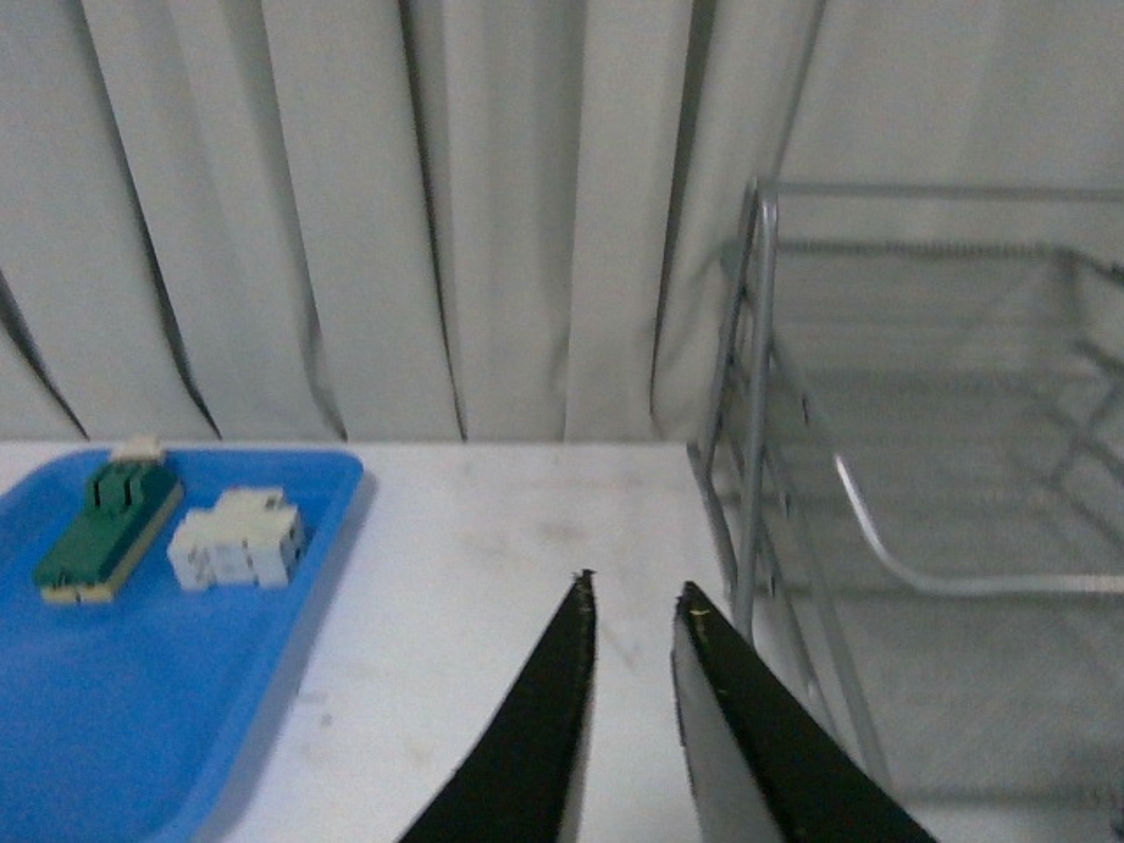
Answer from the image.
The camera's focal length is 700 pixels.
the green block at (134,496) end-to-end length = 0.111 meters.
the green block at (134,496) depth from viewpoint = 0.510 meters.
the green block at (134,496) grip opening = 0.054 meters.
